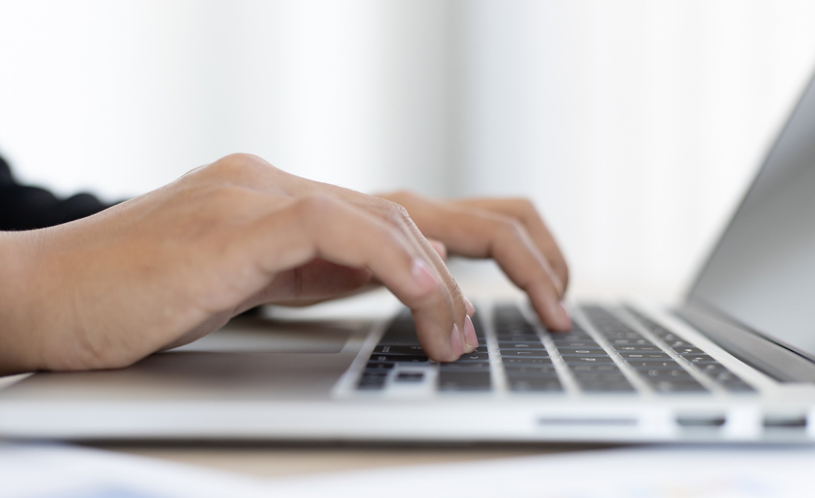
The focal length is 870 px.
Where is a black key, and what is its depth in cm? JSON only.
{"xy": [398, 357], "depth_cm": 20.8}
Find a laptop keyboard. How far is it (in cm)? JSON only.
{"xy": [555, 359], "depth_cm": 20.8}
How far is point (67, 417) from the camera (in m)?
0.17
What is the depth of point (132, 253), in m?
0.20
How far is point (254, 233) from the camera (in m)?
0.19
